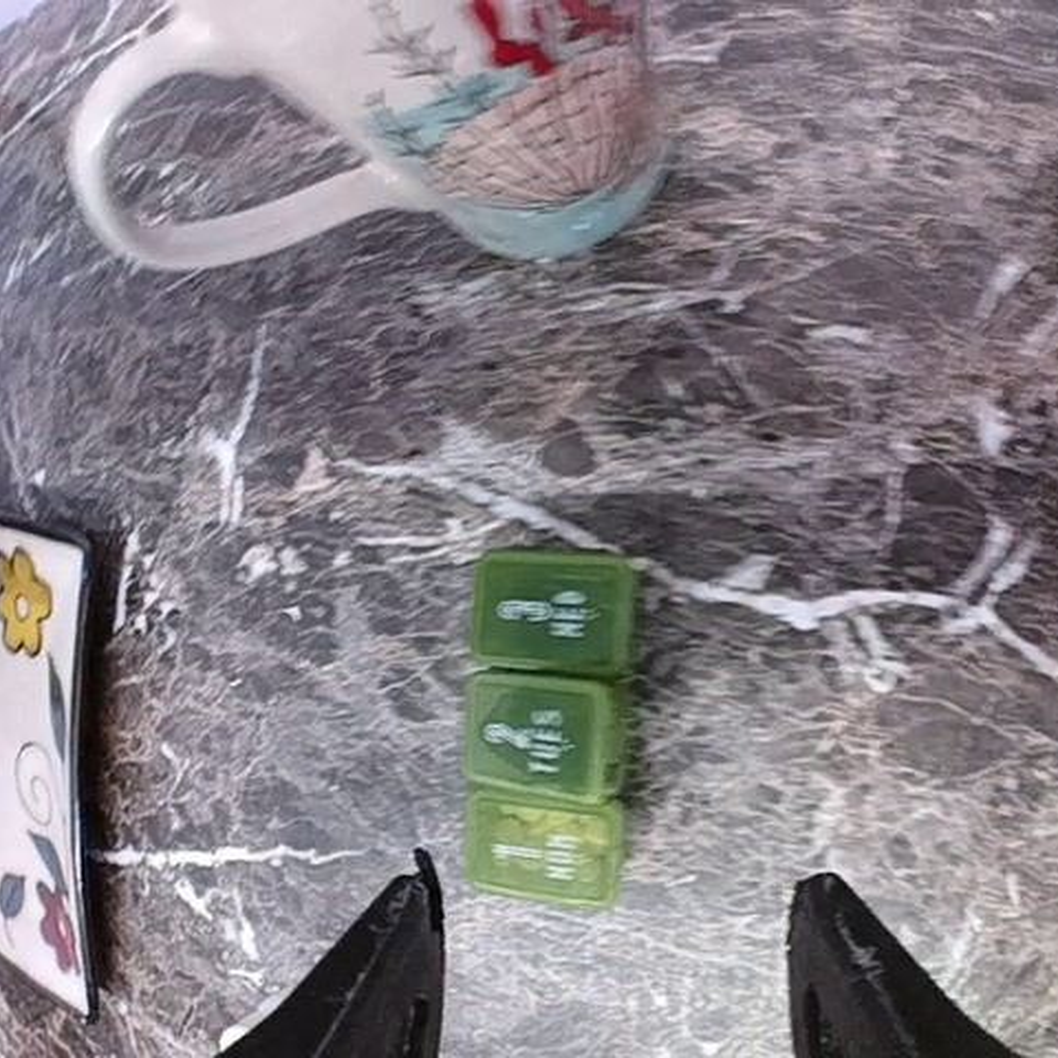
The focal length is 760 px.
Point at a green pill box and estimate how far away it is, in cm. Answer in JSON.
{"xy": [556, 611], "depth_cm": 17.6}
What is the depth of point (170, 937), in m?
0.229
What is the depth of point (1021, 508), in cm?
17.5
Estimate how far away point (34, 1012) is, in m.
0.251
